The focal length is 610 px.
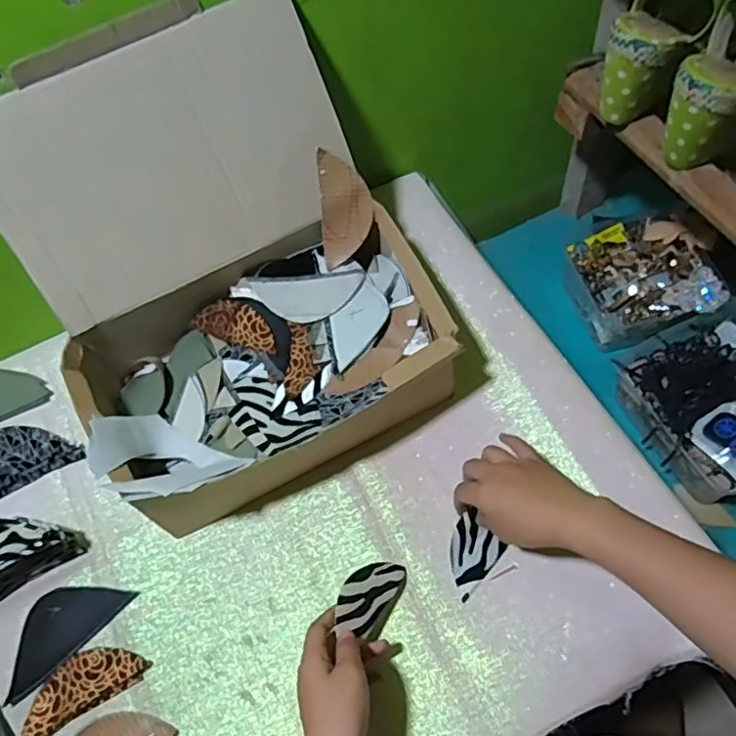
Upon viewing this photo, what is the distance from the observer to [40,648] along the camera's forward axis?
534 mm

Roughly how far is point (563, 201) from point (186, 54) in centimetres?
55.8

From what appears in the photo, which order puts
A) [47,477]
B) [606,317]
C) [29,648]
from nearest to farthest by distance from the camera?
[29,648]
[47,477]
[606,317]

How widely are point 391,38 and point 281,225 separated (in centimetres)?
21.7

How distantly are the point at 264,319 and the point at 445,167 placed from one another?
34.2cm

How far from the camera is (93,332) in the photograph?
59.4 centimetres

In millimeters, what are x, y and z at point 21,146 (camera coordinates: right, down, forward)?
(-289, -182, 540)

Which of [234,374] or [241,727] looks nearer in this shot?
[241,727]

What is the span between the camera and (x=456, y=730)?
46.5cm

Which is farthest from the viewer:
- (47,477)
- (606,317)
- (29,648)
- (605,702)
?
(606,317)

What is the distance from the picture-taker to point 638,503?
534 millimetres

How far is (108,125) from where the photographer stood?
56.2 centimetres

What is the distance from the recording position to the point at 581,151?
0.83m

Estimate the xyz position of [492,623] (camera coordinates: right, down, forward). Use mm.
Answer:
(109, 224, 506)

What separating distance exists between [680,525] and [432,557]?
0.22 metres

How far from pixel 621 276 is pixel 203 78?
510 millimetres

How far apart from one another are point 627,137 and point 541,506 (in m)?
0.40

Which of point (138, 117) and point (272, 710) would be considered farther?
point (138, 117)

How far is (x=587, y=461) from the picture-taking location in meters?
0.57

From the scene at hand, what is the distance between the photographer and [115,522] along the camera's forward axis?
1.952 ft

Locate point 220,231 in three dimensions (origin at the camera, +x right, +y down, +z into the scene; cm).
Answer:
(-14.2, -12.9, 60.7)

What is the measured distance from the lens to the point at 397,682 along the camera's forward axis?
0.49 metres

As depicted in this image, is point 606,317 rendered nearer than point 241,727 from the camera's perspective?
No
